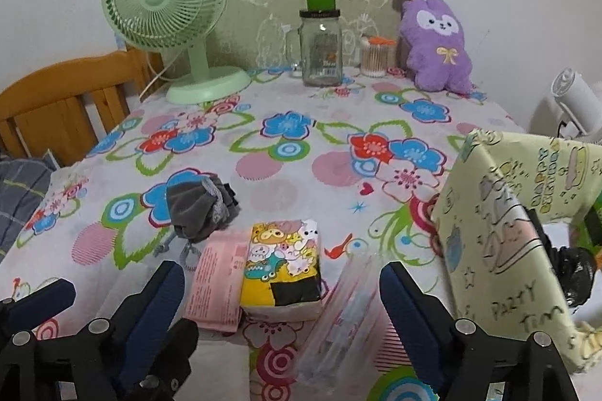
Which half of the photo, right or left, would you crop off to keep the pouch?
right

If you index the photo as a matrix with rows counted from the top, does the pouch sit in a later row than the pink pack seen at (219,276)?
no

